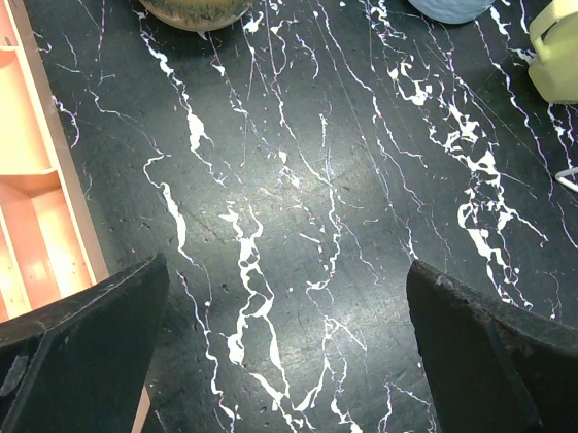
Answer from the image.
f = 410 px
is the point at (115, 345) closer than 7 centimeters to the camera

No

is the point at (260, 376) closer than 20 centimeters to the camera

No

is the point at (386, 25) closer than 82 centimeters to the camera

Yes

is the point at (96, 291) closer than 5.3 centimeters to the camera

No

